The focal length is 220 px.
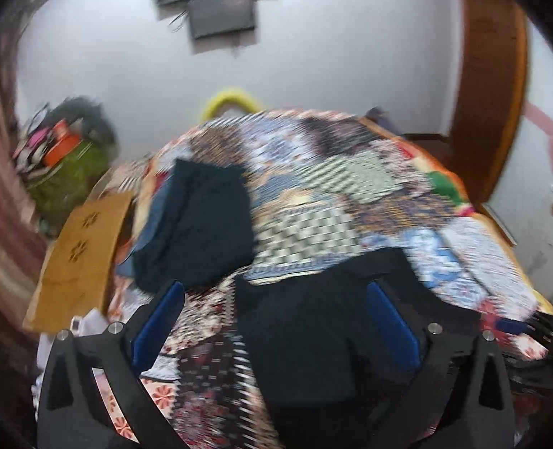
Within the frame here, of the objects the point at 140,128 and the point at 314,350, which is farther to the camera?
the point at 140,128

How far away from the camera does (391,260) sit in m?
0.267

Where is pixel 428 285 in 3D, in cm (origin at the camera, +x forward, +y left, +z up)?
(28.3, -24.2, -9.9)

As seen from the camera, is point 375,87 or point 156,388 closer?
point 156,388

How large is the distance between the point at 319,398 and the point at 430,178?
54.1 centimetres

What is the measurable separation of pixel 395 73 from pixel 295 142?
4.837 ft

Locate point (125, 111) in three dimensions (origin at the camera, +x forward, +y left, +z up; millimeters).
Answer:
(1106, 1037, 767)

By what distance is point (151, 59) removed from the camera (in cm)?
91.8

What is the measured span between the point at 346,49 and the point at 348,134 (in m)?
1.101

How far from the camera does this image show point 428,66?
122.6 centimetres

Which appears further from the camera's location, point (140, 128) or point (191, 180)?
point (140, 128)

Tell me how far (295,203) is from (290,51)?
130.0 cm

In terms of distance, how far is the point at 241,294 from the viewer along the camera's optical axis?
0.264m

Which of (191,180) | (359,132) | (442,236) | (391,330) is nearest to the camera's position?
(391,330)

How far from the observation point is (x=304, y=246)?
0.334 m

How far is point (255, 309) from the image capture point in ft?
0.769

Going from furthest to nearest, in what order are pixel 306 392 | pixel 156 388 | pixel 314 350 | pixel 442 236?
pixel 442 236, pixel 156 388, pixel 314 350, pixel 306 392

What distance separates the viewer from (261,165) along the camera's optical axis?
0.622 m

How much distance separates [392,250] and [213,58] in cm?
142.8

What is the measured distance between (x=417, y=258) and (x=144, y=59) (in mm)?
1640

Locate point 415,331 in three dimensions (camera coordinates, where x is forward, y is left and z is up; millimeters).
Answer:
(62, -51, -40)

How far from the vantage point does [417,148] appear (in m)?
0.536

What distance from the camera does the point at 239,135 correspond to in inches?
26.18
